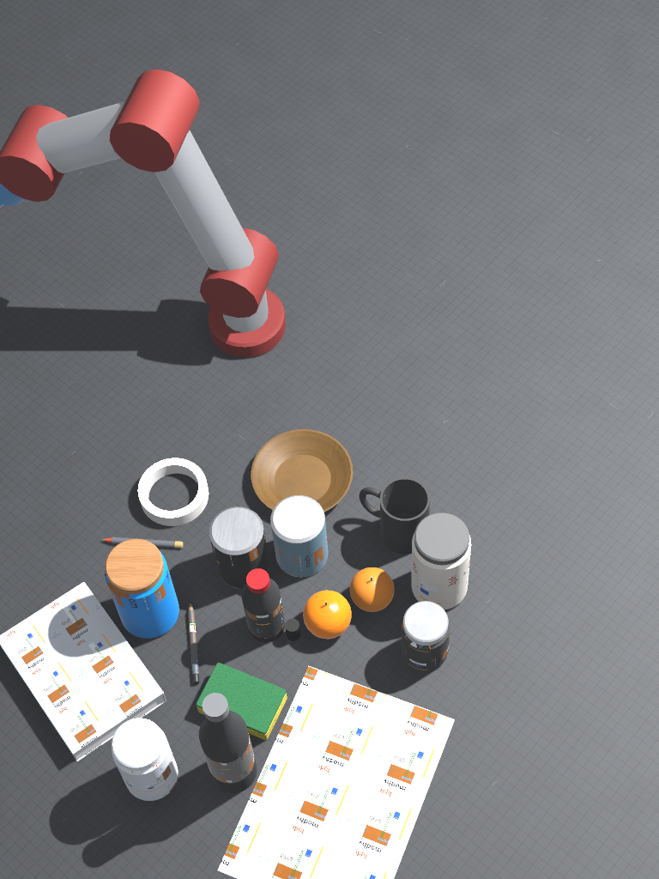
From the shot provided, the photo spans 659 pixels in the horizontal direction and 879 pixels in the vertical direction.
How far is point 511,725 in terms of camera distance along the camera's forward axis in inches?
75.69

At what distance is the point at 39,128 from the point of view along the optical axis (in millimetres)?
2013

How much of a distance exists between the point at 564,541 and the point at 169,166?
753 millimetres

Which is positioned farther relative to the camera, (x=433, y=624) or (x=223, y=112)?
(x=223, y=112)

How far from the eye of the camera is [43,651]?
197.5 centimetres

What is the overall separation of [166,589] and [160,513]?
7.20 inches

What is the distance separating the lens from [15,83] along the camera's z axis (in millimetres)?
2588

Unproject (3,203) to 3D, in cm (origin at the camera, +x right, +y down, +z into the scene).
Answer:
(-47.6, -34.4, 213.0)

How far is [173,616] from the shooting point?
2.000 meters

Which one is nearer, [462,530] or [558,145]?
[462,530]

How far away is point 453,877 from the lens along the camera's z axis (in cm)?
182.1

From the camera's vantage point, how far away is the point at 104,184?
245.3cm

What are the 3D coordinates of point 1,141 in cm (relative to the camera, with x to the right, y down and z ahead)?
(-56.6, -51.4, 251.6)

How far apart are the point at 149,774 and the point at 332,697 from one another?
0.916 feet

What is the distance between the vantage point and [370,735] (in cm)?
192.4

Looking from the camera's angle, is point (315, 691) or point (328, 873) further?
point (315, 691)

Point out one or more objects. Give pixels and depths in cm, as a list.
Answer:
- pen (155, 542): 207.9 cm

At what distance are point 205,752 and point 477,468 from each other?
1.995ft
